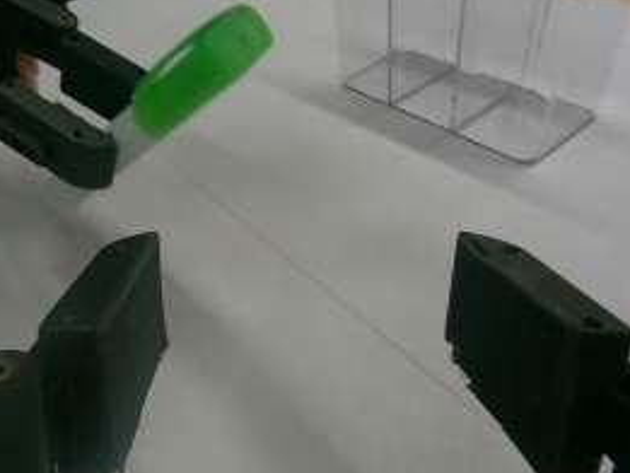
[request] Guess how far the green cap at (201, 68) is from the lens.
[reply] 5.3 inches
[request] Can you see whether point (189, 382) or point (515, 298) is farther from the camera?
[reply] point (189, 382)
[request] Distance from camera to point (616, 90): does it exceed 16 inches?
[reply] nope
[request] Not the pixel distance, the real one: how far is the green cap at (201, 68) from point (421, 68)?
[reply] 6.1 inches
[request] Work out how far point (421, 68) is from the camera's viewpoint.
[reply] 10.3 inches
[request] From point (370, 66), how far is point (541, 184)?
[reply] 4.3 inches
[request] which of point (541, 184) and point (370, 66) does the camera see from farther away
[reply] point (370, 66)
